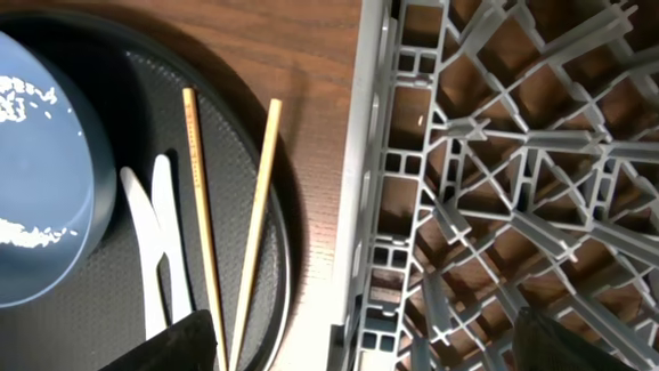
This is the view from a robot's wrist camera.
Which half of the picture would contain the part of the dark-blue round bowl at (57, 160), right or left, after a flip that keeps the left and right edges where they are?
Left.
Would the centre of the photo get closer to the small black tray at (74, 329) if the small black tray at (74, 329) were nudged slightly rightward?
Yes.
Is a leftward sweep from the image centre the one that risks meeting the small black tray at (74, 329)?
Yes.
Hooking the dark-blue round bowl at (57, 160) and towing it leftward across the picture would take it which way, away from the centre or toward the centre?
Away from the centre.
